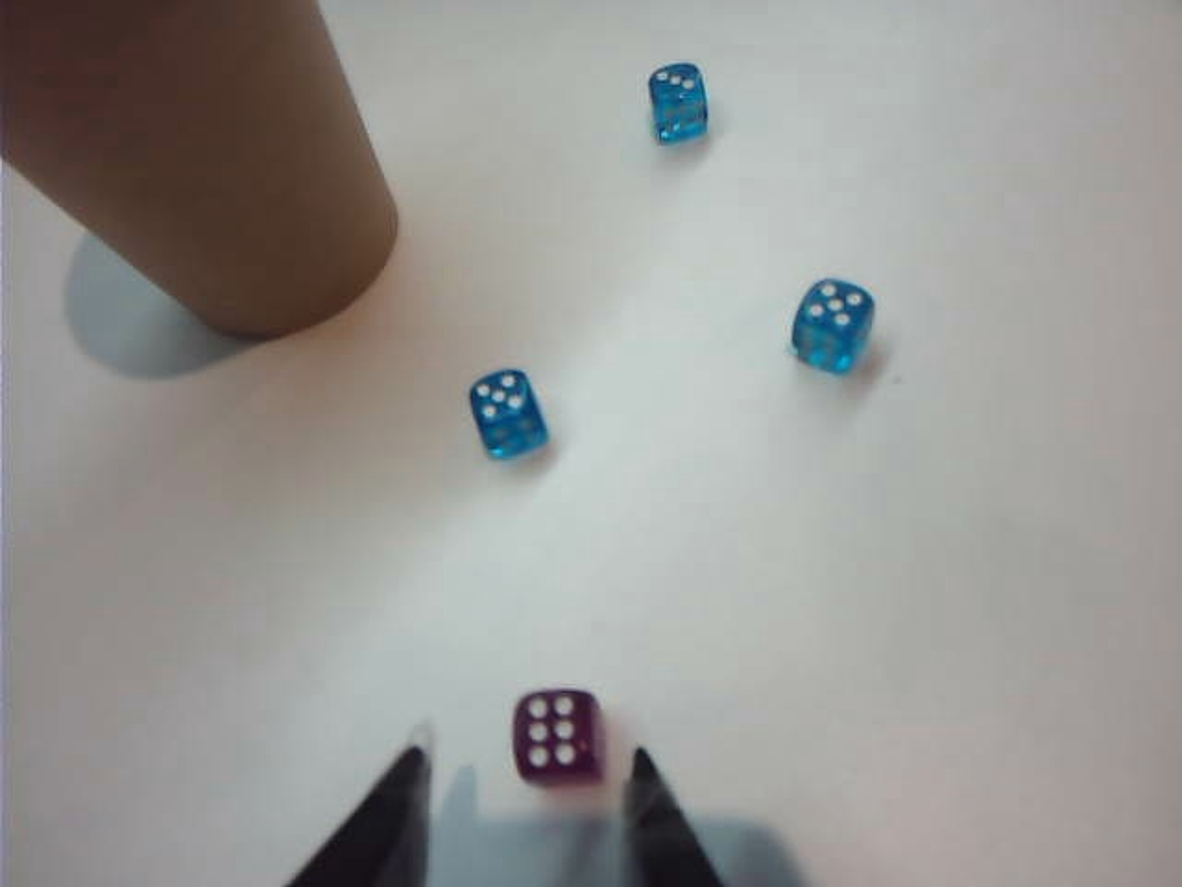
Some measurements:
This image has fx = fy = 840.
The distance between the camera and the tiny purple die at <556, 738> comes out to 5 inches.
